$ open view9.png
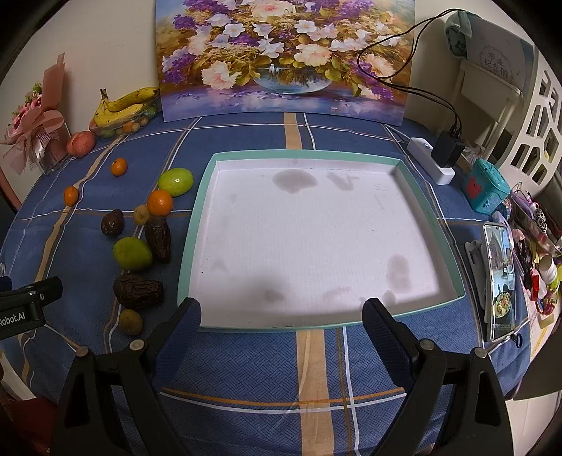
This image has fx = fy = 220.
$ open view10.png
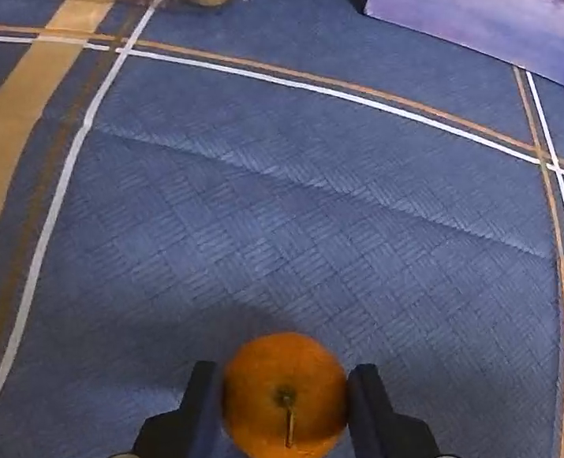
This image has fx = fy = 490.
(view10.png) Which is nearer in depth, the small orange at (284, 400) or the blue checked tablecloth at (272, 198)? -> The small orange.
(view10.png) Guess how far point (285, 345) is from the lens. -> 12.1 cm.
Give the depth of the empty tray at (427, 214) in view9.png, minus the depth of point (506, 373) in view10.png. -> 8.9 cm.
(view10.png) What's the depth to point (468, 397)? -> 14.6 cm.
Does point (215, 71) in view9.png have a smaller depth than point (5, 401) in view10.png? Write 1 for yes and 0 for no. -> 0
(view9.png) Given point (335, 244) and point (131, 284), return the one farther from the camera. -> Point (335, 244).
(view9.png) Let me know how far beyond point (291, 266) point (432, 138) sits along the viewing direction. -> 21.5 cm.
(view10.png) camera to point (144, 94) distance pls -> 17.7 cm.
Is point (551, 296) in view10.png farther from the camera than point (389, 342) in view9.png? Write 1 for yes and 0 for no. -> 1
